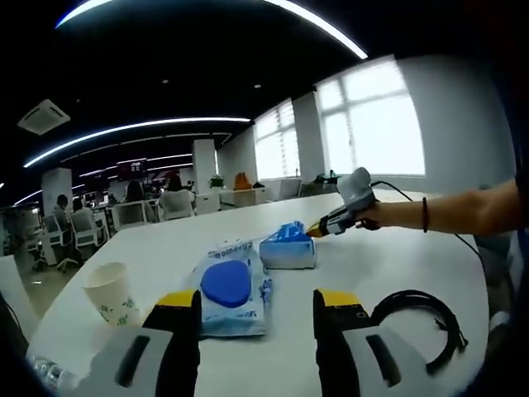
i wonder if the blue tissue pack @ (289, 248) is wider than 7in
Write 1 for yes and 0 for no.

0

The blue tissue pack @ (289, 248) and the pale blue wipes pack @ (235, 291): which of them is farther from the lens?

The blue tissue pack

